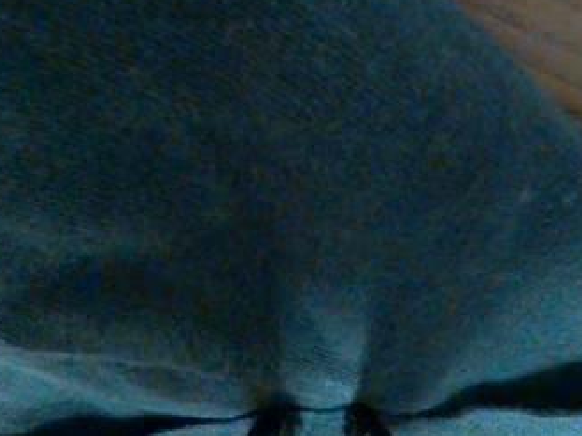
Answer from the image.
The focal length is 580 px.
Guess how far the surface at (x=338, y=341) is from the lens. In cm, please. 9.0 cm.
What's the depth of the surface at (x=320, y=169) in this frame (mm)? 80 mm.
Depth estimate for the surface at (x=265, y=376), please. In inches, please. 3.6 in.
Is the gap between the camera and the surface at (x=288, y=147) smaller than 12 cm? Yes.
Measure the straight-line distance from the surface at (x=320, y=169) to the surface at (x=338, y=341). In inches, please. 1.1 in.
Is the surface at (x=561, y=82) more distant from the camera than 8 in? No.
